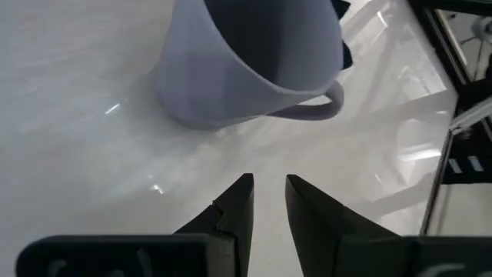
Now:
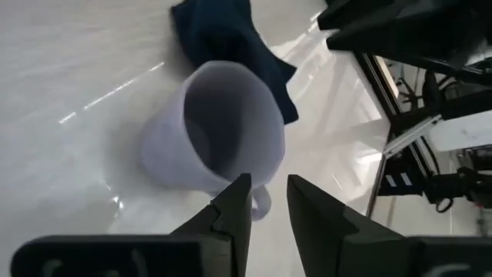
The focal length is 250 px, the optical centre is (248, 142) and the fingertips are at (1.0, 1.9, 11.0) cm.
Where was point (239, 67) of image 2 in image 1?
out of view
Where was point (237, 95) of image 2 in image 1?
[277, 5]
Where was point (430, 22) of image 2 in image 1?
out of view
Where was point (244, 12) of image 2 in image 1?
out of view
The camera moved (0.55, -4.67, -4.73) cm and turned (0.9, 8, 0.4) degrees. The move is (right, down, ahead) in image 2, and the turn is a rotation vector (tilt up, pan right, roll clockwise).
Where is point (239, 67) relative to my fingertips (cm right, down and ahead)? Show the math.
Match in image 1: out of view, so can't triangulate
Estimated depth ≈ 18.2 cm
Right of the camera = (x − centre x) × depth ÷ focal length = (239 − 248) × 18.2 ÷ 250 = -0.7 cm
Down from the camera = (y − centre y) × depth ÷ focal length = (67 − 142) × 18.2 ÷ 250 = -5.5 cm
Offset = (right, down, depth) − fingertips = (-0.7, -5.5, 18.2) − (1.0, 1.9, 11.0) = (-1.7, -7.4, 7.2) cm
Between the fingers? no
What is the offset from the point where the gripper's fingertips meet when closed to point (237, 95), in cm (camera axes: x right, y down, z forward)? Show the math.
Match in image 1: (277, 5)
Lens distortion: small
Corrected for the turn = (277, 5) rotated by (-0.9, -8, -0.4) degrees = (241, 11)
Shift in y = 11 − 95 = -84 px
Pixels from centre = 11 − 142 = -131 px
Depth = (focal length × move down − pixels from centre × move ahead) ÷ shift = (250 × (-4.67) − (-131) × (-4.73)) ÷ (-84) = (-1167.5 − 619.63) ÷ (-84) = -1787.13 ÷ (-84) = 21.3 cm
Right of the camera = (x − centre x) × depth ÷ focal length = (237 − 248) × 21.3 ÷ 250 = -0.9 cm
Down from the camera = (y − centre y) × depth ÷ focal length = (95 − 142) × 21.3 ÷ 250 = -4.0 cm
Offset = (right, down, depth) − fingertips = (-0.9, -4.0, 21.3) − (1.0, 1.9, 11.0) = (-1.9, -5.9, 10.3) cm
Between the fingers? no
